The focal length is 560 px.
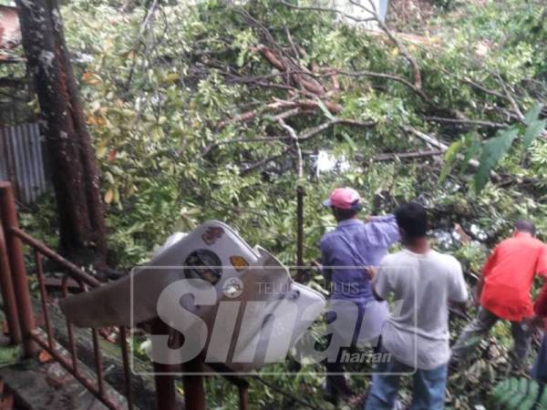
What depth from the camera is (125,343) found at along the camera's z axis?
2.13 m

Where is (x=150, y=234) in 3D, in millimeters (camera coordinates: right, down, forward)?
(-1028, 249, 4688)

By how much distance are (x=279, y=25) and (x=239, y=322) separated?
20.2 feet

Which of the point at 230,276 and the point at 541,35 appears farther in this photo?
the point at 541,35

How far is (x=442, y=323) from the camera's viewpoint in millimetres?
2707

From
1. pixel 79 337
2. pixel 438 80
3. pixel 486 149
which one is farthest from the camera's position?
pixel 438 80

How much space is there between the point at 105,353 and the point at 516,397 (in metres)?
2.22

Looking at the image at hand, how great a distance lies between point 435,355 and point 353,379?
105 centimetres

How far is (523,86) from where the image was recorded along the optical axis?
23.3ft

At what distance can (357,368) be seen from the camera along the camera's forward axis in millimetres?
3699

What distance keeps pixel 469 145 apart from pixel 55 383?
215 cm

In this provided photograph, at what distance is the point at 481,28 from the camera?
8039mm

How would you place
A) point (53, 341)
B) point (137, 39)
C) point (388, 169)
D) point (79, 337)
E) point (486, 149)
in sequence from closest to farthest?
1. point (486, 149)
2. point (53, 341)
3. point (79, 337)
4. point (137, 39)
5. point (388, 169)

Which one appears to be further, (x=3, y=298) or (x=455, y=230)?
(x=455, y=230)

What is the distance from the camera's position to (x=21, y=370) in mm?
2684

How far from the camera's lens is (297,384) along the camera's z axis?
3.45m

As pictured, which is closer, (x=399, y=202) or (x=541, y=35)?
(x=399, y=202)

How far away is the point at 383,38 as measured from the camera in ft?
23.1

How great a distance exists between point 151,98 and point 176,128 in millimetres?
335

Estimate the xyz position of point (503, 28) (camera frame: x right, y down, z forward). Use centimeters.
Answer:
(318, -244, 771)

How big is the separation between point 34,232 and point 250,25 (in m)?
3.59

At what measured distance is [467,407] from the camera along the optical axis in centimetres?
344

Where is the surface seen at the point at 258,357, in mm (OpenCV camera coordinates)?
(-39, 391, 1431)
